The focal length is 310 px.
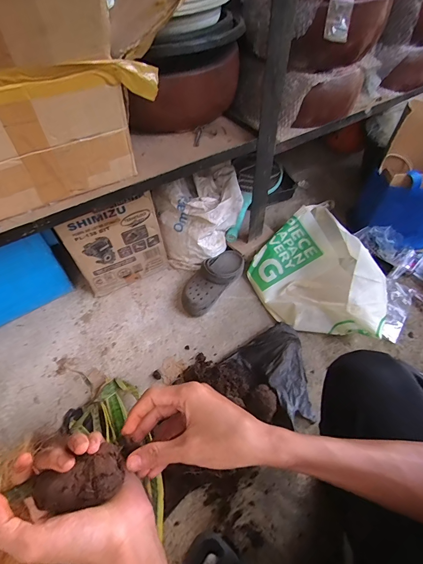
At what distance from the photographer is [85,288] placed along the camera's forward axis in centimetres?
96.5

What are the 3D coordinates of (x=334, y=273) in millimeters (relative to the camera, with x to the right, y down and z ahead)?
(372, -25, 927)

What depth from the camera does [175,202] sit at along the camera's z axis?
2.795 feet

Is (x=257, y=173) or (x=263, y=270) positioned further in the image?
(x=263, y=270)

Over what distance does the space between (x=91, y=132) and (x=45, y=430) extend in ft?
2.173

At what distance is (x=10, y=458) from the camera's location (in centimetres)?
61.3

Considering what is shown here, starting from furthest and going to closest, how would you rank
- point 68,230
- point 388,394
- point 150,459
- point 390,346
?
point 390,346 → point 68,230 → point 388,394 → point 150,459

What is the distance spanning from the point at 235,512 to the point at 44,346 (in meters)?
0.627

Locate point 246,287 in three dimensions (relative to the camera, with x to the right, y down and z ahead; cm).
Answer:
(10.7, 1.7, 94.0)

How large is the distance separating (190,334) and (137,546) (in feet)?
2.042

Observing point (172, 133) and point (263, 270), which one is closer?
point (172, 133)

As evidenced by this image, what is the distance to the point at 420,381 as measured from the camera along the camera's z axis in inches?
15.06

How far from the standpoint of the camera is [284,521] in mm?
623

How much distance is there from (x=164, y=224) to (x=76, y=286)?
33.6cm

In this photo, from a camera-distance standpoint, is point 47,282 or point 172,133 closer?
point 172,133

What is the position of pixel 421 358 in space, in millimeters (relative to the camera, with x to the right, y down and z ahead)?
(549, 201, 805)

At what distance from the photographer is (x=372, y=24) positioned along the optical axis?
69.1cm

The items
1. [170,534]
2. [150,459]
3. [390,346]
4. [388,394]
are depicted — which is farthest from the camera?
[390,346]

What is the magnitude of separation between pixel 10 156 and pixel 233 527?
0.787 meters

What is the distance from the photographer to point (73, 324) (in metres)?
0.886

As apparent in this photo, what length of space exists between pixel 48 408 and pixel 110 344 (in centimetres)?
20.4

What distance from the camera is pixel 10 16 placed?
13.17 inches

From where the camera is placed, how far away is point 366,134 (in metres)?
1.052
